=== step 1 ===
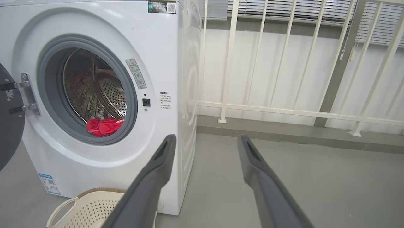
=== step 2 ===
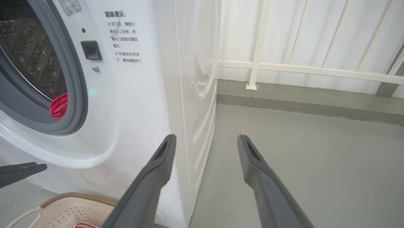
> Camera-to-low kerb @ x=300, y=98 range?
Roughly 0.874 m from the viewpoint.
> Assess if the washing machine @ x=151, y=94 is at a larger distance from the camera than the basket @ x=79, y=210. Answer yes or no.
No.
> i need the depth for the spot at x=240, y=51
It's about 0.905 m away.
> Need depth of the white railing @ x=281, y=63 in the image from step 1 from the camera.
The camera is 1.135 m from the white railing @ x=281, y=63 in the image from step 1.
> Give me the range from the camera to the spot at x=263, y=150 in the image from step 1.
Approximately 1.040 m.
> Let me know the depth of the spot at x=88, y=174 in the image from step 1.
Around 0.546 m.
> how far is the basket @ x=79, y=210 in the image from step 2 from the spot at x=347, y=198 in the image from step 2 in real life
0.775 m or so.
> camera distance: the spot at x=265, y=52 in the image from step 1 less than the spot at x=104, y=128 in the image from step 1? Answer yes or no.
No.
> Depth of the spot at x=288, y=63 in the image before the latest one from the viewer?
It's 1.176 m away.
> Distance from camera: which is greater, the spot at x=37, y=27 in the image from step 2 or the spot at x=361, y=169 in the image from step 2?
That would be the spot at x=361, y=169 in the image from step 2.
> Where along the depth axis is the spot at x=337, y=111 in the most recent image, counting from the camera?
Around 0.808 m.
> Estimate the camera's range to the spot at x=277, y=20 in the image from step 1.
Around 1.066 m.
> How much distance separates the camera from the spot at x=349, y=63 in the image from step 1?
That's 1.119 m.
